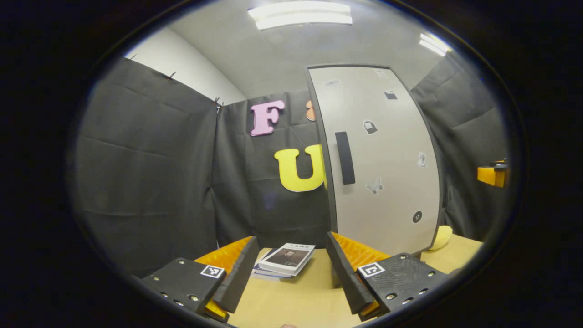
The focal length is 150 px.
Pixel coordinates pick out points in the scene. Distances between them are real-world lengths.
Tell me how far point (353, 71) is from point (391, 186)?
487 millimetres

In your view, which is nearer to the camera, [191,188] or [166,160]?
[166,160]

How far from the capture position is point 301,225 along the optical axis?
2.810 feet

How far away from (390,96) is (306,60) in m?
2.16

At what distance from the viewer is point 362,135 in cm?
36.5

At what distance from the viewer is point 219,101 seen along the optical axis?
123.9cm

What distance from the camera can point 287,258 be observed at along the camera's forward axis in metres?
0.54

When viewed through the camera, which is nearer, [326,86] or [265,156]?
[326,86]

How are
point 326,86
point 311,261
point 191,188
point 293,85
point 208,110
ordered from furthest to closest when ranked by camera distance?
1. point 293,85
2. point 208,110
3. point 191,188
4. point 311,261
5. point 326,86

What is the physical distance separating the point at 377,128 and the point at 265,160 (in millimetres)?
780

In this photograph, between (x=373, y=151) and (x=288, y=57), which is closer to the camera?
(x=373, y=151)

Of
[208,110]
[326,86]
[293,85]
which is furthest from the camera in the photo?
[293,85]

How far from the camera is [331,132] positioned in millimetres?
392

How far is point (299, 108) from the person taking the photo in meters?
1.09

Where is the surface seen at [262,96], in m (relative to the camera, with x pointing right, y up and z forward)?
(-0.262, 0.718, 1.197)

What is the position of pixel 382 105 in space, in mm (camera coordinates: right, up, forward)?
(292, 213, 359)

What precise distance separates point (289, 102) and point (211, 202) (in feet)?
3.57

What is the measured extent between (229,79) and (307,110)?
1.99 meters

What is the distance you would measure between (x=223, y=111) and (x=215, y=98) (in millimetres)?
307

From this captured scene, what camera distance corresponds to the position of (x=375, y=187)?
332 mm

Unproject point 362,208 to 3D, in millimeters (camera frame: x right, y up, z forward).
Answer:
(190, -129, 333)

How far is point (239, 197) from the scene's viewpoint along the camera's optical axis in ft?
3.09

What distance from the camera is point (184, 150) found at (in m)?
0.79
